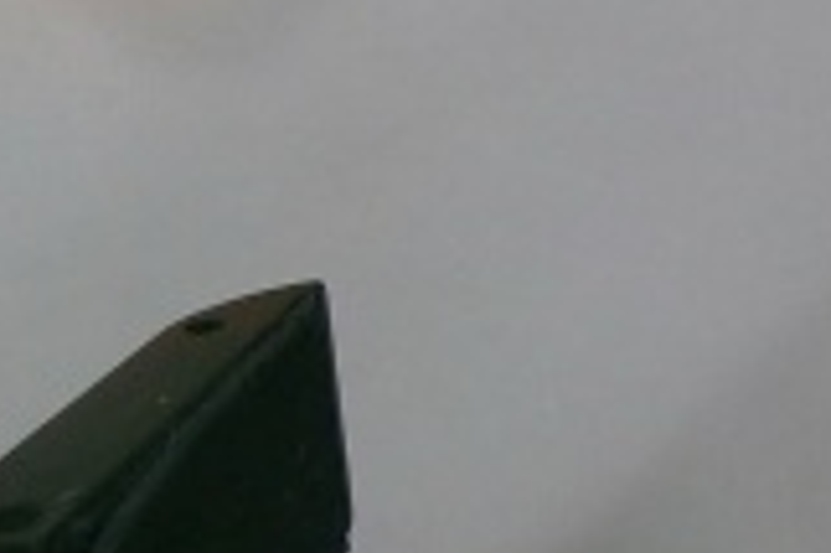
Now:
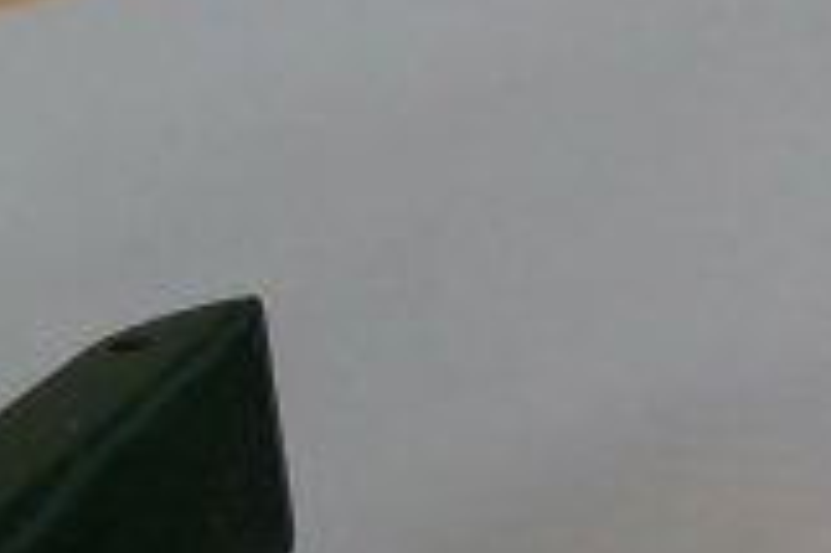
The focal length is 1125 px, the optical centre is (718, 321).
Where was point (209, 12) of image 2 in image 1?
out of view
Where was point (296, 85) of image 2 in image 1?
out of view
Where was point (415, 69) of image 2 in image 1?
out of view
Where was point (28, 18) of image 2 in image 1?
out of view
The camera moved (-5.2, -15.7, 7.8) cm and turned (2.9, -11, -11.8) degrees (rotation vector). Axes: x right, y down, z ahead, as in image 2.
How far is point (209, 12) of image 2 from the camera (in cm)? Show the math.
In image 1: out of view, so can't triangulate
Estimated depth: about 20.7 cm
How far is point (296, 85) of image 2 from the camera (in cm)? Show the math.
In image 1: out of view, so can't triangulate
Estimated depth: about 20.1 cm
